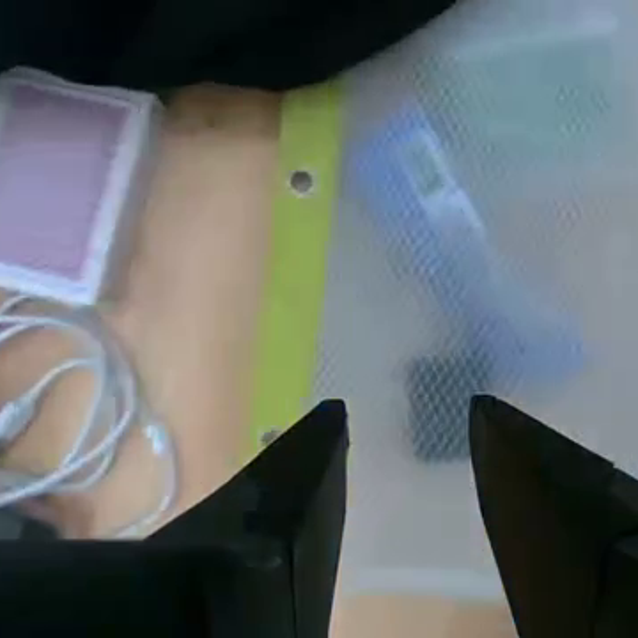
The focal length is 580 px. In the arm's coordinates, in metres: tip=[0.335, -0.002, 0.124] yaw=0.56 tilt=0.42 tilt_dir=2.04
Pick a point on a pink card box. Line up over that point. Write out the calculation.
Pink card box: pixel (52, 186)
Spot straight below the gripper: (374, 392)
Gap right in the picture ≈ -0.134 m
Gap up in the picture ≈ 0.085 m
Picture right, in the arm's axes = (cos(yaw), sin(yaw)) = (cos(0.56), sin(0.56)) = (0.847, 0.531)
Picture up, in the arm's axes = (-sin(yaw), cos(yaw)) = (-0.531, 0.847)
Move = gap right * picture right + gap up * picture up = -0.134 * (0.847, 0.531) + 0.085 * (-0.531, 0.847) = (-0.159, 0.001) m
Goal = tip + move = (0.335, -0.002) + (-0.159, 0.001) = (0.176, -0.001) m
Length of the move = sqrt((-0.159)^2 + 0.001^2) = 0.159 m
Already lined up (within 0.02 m)? 0.159 >= 0.02, so no
